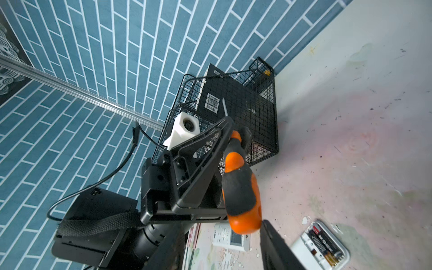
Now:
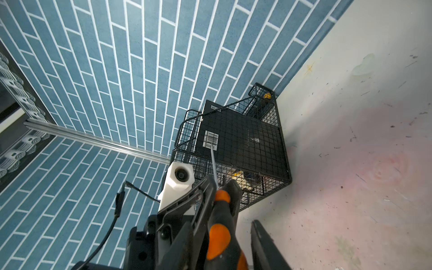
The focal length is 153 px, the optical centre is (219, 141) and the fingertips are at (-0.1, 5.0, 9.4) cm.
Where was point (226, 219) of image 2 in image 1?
[240, 150]
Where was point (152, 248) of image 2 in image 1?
[166, 174]
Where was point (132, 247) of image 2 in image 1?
[151, 170]
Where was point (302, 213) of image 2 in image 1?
[283, 177]
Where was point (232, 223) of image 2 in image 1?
[243, 154]
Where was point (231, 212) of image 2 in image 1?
[242, 148]
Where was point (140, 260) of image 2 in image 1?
[159, 180]
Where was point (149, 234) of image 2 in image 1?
[165, 162]
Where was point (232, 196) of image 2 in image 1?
[243, 138]
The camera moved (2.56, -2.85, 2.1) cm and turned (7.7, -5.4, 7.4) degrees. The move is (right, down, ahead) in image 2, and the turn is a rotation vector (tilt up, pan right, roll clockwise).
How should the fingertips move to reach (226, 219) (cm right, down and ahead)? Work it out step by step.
Match in image 1: (240, 150)
Lens distortion: small, but non-square pixels can throw off triangulation
Depth by eye ≈ 10.6 cm
Right of the camera ≈ 0.5 cm
Down from the camera ≈ 5.1 cm
From the fingertips = (right, down, depth) - fingertips = (0.5, 5.1, 10.6) - (-0.1, 5.0, 9.4) = (0.6, 0.1, 1.2) cm
Between the fingers? maybe
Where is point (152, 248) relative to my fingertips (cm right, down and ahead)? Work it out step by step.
Match in image 1: (166, 174)
Lens distortion: small, but non-square pixels can throw off triangulation
Depth by eye ≈ 13.1 cm
Right of the camera ≈ -5.8 cm
Down from the camera ≈ 8.6 cm
From the fingertips = (right, down, depth) - fingertips = (-5.8, 8.6, 13.1) - (-0.1, 5.0, 9.4) = (-5.7, 3.6, 3.7) cm
Between the fingers? no
